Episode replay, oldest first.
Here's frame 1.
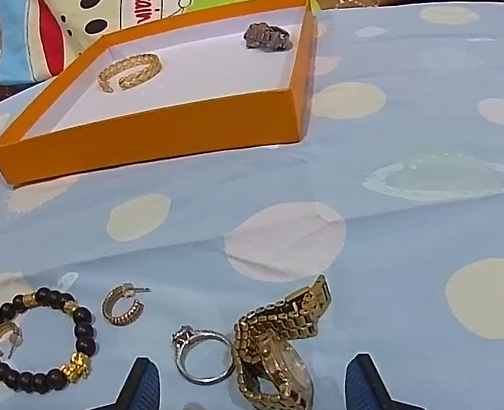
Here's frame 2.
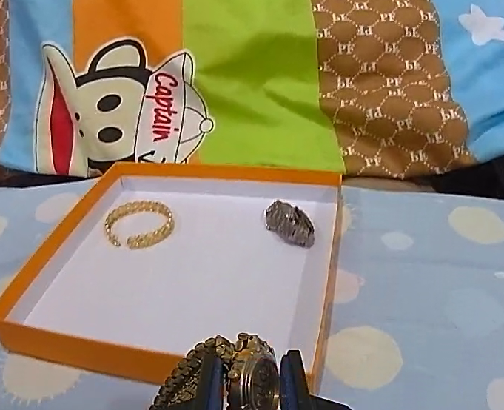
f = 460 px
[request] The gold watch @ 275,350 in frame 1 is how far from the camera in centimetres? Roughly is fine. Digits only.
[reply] 13
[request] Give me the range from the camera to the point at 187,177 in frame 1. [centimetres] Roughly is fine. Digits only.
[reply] 24
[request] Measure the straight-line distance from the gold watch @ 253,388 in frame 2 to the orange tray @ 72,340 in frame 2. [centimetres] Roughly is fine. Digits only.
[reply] 16
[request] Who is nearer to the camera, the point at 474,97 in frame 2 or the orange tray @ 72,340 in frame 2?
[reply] orange tray @ 72,340 in frame 2
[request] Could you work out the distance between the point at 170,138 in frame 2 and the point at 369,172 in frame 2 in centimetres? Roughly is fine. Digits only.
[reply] 22
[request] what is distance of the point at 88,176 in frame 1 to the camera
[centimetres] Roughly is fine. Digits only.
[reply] 27
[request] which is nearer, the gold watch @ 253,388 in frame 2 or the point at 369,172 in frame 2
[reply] gold watch @ 253,388 in frame 2
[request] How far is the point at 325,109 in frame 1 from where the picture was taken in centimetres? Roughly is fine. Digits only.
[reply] 26
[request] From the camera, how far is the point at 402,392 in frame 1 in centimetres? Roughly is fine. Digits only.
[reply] 12
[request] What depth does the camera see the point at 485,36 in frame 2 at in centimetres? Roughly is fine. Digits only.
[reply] 46
